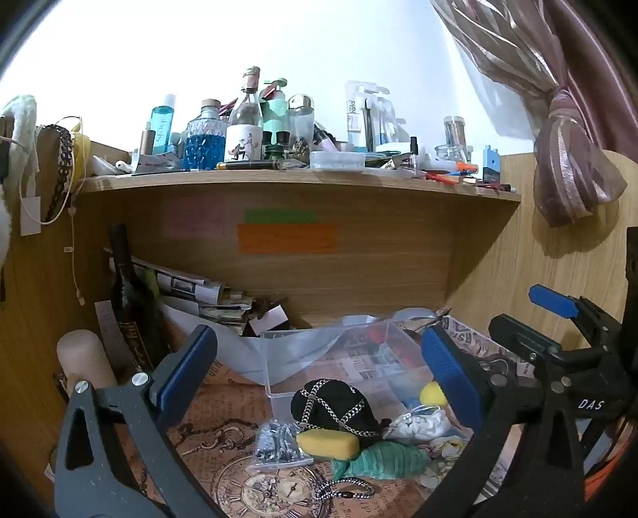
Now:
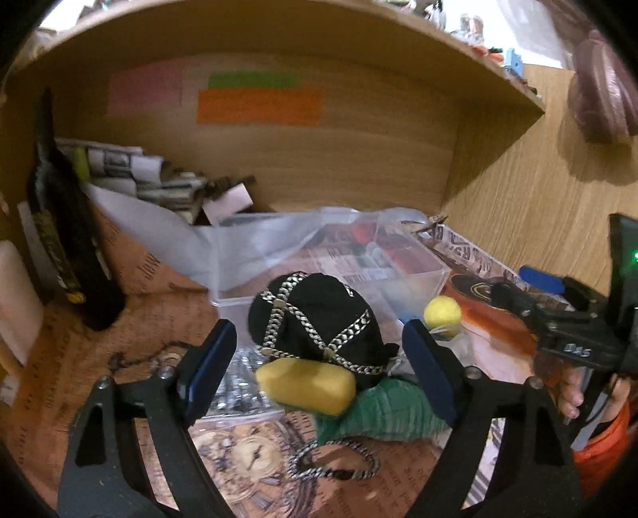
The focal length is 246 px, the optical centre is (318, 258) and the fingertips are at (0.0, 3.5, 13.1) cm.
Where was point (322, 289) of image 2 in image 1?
[336, 389]
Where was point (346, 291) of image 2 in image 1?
[350, 389]
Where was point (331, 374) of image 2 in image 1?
[343, 436]
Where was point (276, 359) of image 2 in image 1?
[308, 429]
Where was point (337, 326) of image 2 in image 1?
[345, 409]
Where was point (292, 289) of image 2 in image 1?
[318, 389]
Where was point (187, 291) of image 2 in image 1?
[241, 385]
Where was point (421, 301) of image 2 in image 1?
[419, 386]
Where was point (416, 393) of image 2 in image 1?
[400, 448]
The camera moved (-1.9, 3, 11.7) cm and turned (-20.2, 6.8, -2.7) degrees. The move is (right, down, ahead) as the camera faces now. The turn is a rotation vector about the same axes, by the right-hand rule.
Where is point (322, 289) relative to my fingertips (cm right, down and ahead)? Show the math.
Match in image 1: (336, 389)
Lens distortion: large, but it has little effect on this depth
Without the rotation = (336, 389) rotated by (20.2, -6.8, 2.7) degrees = (303, 292)
Shift in x = 303 - 322 = -19 px
Pixels from centre = 303 - 318 = -15 px
Depth = (focal length * move right - pixels from centre * move ahead) / shift = (246 * (-1.9) - (-15) * 11.7) / (-19) = (-467.4 - (-175.5)) / (-19) = -291.9 / (-19) = 15.4 cm
Right of the camera = (x - centre x) * depth / focal length = (322 - 318) * 15.4 / 246 = 0.3 cm
Down from the camera = (y - centre y) * depth / focal length = (289 - 258) * 15.4 / 246 = 1.9 cm
From the fingertips = (right, down, depth) - fingertips = (0.3, 1.9, 15.4) - (0.0, 3.5, 13.1) = (0.3, -1.6, 2.3) cm
If I closed now, would that point be between the fingertips? no
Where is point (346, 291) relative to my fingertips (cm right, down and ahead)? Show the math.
Match in image 1: (350, 389)
Lens distortion: too large to triangulate
Depth by eye ≈ 15.1 cm
Right of the camera = (x - centre x) * depth / focal length = (346 - 318) * 15.1 / 246 = 1.7 cm
Down from the camera = (y - centre y) * depth / focal length = (291 - 258) * 15.1 / 246 = 2.0 cm
From the fingertips = (right, down, depth) - fingertips = (1.7, 2.0, 15.1) - (0.0, 3.5, 13.1) = (1.7, -1.5, 2.0) cm
If I closed now, would that point be between the fingertips? no
